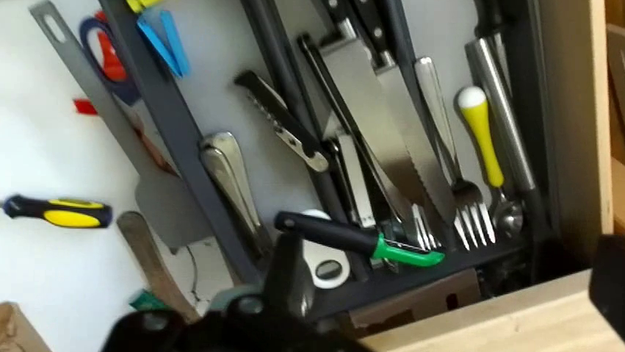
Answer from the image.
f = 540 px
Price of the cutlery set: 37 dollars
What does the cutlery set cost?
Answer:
37 dollars
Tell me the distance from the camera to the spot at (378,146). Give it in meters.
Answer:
approximately 0.530 meters
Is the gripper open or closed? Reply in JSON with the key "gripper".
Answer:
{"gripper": "open"}
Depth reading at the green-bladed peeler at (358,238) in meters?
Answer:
approximately 0.559 meters
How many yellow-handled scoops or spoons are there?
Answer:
There is one.
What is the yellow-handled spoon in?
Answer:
A drawer organizer
